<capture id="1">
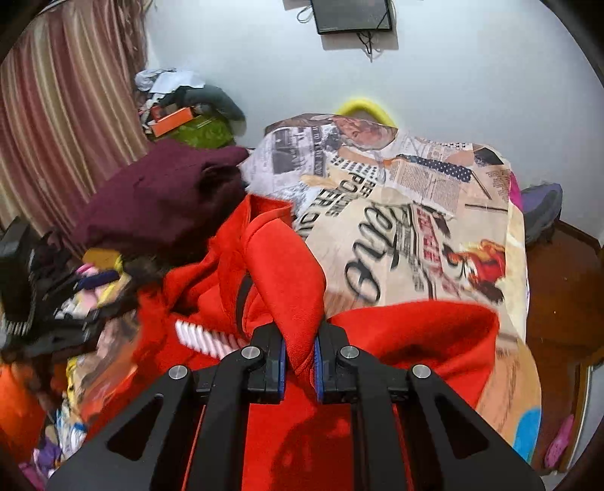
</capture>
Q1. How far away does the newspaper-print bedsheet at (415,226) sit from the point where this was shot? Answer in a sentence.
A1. From the viewpoint of this photo, the newspaper-print bedsheet at (415,226) is 0.383 metres away.

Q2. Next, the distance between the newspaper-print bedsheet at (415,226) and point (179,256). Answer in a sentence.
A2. A string stretched from the newspaper-print bedsheet at (415,226) to point (179,256) would measure 0.393 metres.

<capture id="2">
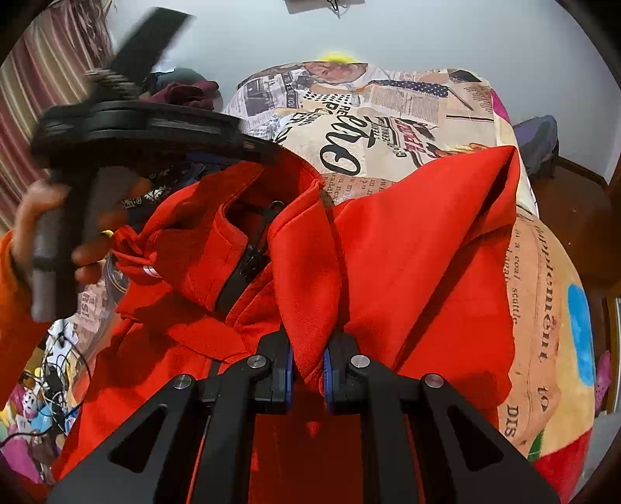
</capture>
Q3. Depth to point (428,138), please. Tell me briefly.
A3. The depth of point (428,138) is 0.366 metres.

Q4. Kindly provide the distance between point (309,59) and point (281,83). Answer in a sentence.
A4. A straight line from point (309,59) to point (281,83) would be 0.837 metres long.

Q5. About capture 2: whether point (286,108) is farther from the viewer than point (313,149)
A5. yes

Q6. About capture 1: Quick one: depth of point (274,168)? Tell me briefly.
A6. The z-distance from the camera to point (274,168) is 0.548 metres.

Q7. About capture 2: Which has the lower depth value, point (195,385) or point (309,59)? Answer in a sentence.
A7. When point (195,385) and point (309,59) are compared by distance to the camera, the closer is point (195,385).

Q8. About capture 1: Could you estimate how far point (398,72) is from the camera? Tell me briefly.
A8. Point (398,72) appears at a camera distance of 0.846 metres.

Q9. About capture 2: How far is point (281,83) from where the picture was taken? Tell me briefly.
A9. Along the camera's viewing axis, point (281,83) is 0.511 metres out.

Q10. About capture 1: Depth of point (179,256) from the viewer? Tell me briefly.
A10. The camera is separated from point (179,256) by 0.292 metres.

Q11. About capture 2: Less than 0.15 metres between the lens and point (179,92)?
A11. no

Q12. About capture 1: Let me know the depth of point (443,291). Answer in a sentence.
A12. Relative to the camera, point (443,291) sits at a depth of 0.248 metres.

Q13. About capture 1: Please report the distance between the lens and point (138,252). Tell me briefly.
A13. In camera coordinates, point (138,252) has a depth of 0.265 metres.

